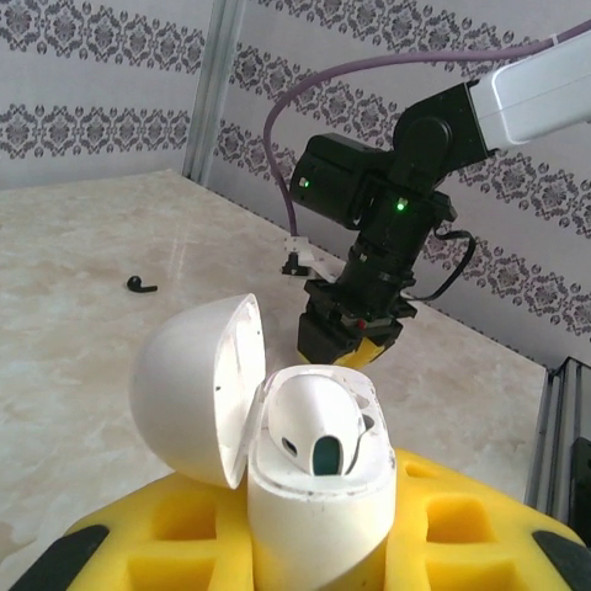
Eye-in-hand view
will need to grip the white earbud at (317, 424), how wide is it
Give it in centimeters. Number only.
1.5
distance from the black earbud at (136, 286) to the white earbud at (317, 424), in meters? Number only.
0.497
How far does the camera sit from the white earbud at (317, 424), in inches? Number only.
2.5
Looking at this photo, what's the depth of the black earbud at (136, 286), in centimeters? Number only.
52.0
